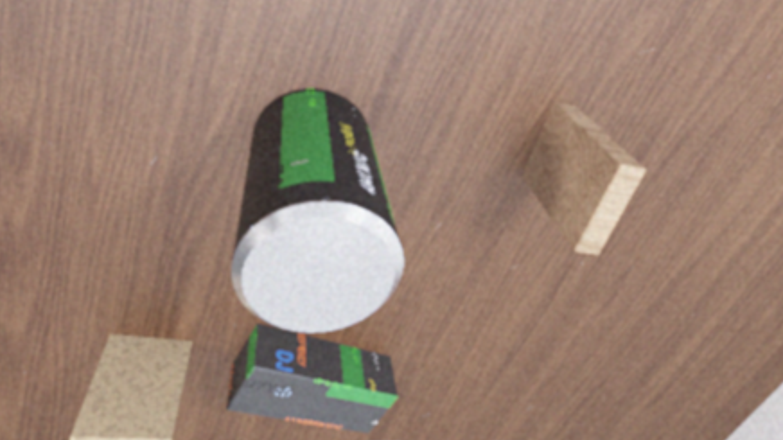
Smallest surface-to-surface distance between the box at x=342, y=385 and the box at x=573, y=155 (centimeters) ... 18.2
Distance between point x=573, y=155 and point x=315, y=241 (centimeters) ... 16.7
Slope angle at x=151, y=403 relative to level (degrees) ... 90
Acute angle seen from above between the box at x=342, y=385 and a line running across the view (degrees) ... 30
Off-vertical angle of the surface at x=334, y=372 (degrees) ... 0
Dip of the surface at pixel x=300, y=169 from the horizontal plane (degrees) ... 90
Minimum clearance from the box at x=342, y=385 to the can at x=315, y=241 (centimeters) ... 11.5
